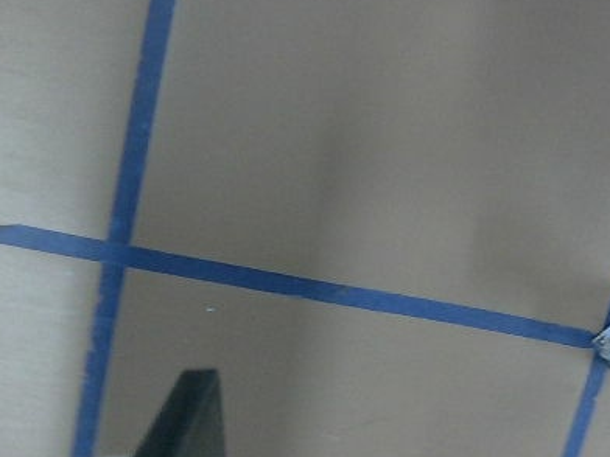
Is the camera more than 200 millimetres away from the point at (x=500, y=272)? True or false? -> true
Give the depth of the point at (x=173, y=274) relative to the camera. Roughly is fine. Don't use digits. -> three hundred thirty millimetres
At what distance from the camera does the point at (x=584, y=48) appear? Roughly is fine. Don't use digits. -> three hundred seventeen millimetres
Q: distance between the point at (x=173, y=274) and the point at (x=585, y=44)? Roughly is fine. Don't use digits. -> two hundred twelve millimetres
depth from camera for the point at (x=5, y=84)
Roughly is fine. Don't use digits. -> three hundred four millimetres
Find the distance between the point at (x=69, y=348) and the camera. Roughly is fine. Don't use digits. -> three hundred thirty-six millimetres
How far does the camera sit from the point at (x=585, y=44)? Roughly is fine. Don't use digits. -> three hundred sixteen millimetres
